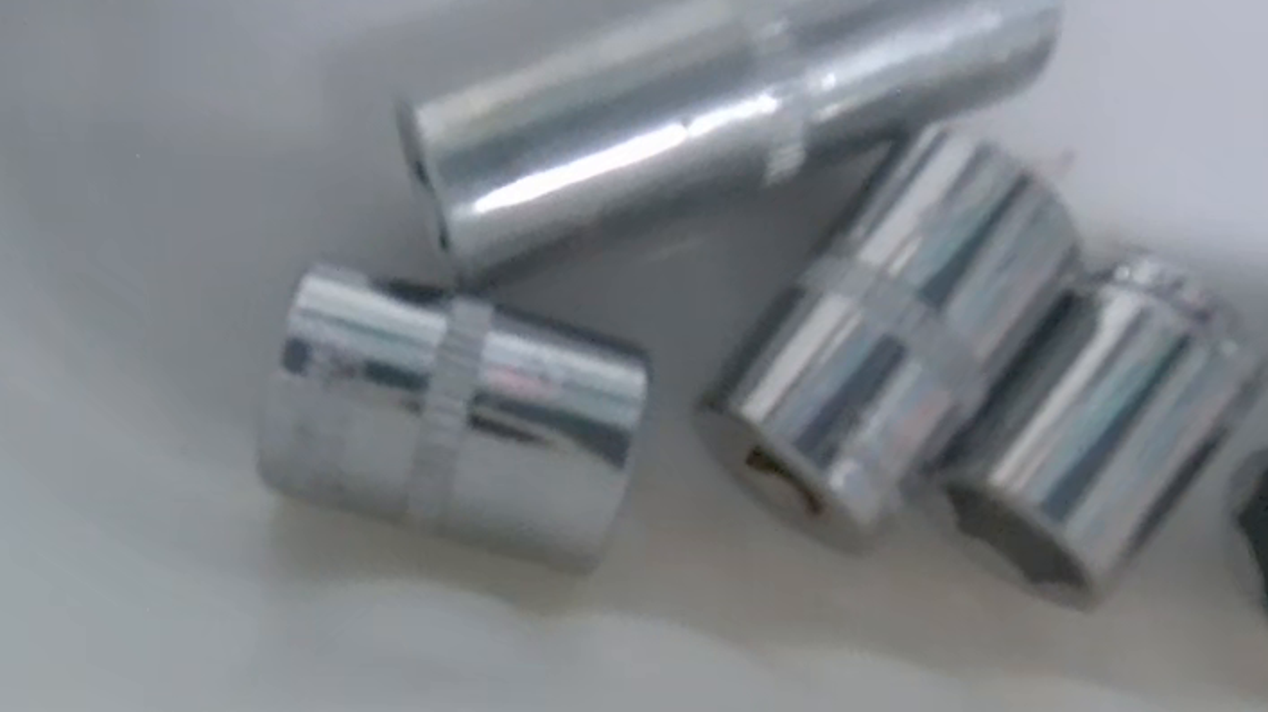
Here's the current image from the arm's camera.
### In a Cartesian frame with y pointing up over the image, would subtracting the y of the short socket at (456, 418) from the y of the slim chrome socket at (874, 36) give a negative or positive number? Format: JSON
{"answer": "positive"}

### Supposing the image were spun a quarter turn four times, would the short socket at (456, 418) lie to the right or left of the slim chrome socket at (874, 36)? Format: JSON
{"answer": "left"}

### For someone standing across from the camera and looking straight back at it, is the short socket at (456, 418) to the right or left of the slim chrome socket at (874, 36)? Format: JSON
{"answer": "right"}

